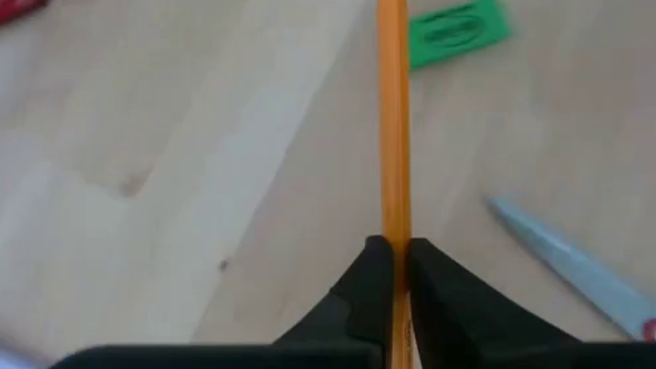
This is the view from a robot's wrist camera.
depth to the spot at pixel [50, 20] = 19.3 cm
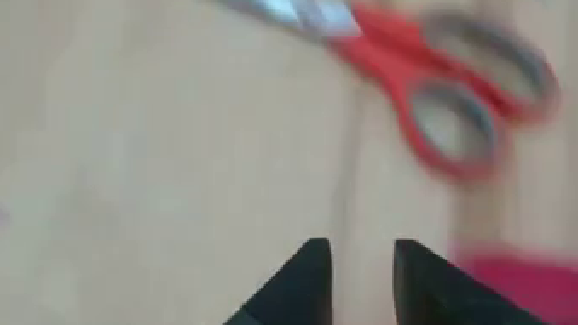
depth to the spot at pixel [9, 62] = 25.9 cm
